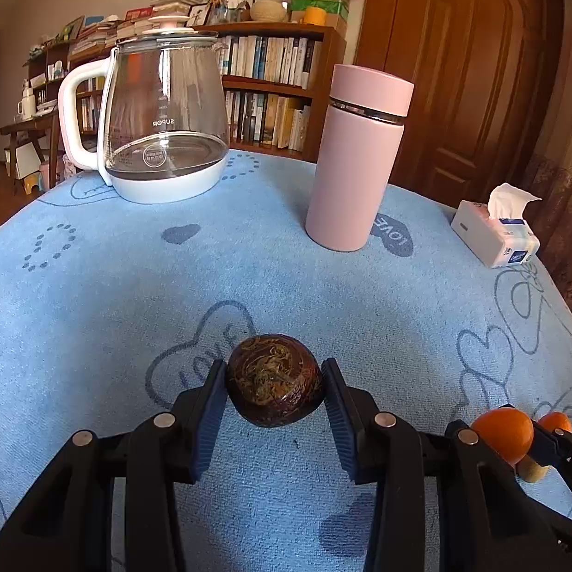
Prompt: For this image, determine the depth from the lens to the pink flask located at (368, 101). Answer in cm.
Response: About 16.0 centimetres.

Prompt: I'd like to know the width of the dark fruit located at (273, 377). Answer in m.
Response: About 0.038 metres.

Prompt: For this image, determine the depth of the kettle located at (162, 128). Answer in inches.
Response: About 9.3 inches.

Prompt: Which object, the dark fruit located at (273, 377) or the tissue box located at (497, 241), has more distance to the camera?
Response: The tissue box.

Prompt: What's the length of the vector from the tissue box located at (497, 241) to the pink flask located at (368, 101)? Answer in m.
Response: About 0.236 metres.

